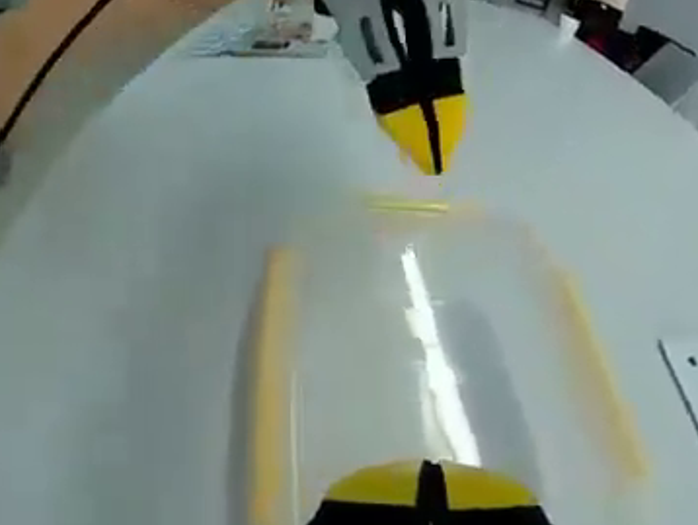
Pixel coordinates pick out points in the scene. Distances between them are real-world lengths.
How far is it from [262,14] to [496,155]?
2.136ft

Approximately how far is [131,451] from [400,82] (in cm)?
24.6

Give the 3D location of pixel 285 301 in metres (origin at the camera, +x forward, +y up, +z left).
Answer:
(0.266, -0.025, 0.042)

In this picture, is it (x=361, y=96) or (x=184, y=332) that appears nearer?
(x=184, y=332)

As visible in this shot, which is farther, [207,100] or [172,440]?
[207,100]

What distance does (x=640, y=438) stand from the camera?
0.198m

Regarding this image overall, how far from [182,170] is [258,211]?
4.18 inches

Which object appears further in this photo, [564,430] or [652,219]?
[652,219]

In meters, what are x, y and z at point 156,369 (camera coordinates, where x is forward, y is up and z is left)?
(0.223, -0.061, 0.118)

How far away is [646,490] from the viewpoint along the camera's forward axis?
0.172 metres

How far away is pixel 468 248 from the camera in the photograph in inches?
12.30

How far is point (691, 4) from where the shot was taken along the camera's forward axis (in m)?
1.584

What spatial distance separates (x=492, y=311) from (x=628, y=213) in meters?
0.252

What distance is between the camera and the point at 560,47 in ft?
3.218

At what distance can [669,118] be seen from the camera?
71.7cm

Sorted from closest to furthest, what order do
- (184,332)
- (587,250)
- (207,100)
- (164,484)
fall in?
(164,484), (184,332), (587,250), (207,100)

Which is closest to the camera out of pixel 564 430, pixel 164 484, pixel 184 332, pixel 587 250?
pixel 164 484

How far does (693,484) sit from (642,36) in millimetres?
2667

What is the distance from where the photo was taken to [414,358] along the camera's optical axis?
240 millimetres

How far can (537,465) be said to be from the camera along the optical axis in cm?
19.1

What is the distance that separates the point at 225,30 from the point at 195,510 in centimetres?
78.6

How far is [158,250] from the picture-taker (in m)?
0.291

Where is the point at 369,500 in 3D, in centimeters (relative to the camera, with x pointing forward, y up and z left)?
(8.1, -5.2, -0.3)
